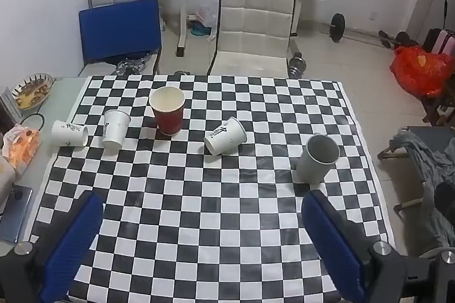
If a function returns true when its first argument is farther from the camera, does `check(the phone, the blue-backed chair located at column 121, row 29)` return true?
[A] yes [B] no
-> [B]
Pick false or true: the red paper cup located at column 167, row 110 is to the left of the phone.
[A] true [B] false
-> [B]
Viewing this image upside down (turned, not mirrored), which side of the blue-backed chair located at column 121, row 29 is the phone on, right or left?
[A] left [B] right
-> [B]
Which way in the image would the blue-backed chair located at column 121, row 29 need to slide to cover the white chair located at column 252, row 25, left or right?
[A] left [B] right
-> [B]
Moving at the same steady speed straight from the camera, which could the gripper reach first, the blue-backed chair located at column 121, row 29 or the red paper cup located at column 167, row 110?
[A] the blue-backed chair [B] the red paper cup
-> [B]
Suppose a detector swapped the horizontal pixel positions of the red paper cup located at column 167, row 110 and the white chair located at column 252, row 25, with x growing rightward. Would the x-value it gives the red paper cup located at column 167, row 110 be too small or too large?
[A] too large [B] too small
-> [A]
